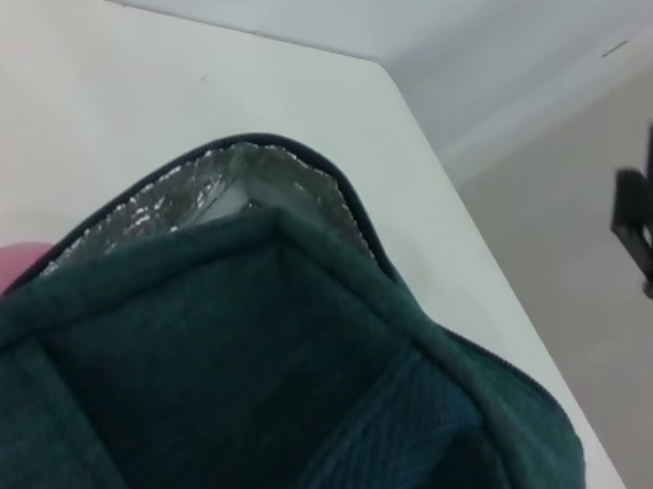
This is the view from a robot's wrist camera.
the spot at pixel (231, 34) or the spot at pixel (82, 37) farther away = the spot at pixel (231, 34)
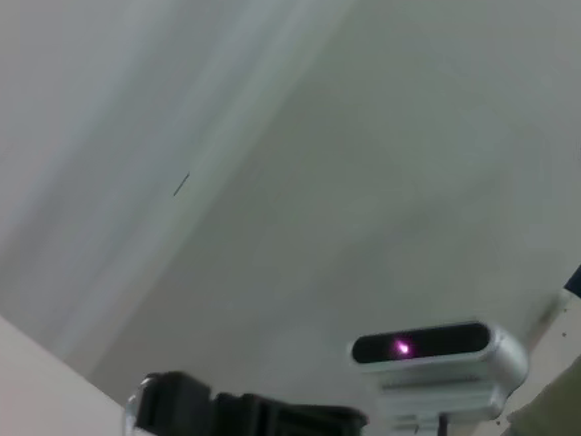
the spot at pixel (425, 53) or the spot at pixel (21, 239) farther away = the spot at pixel (425, 53)
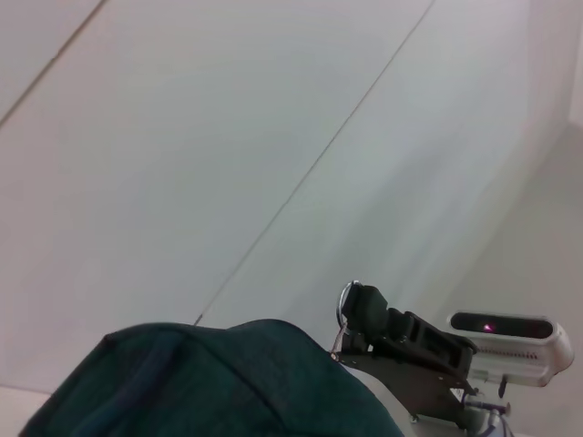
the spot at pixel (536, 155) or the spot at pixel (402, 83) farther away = the spot at pixel (536, 155)
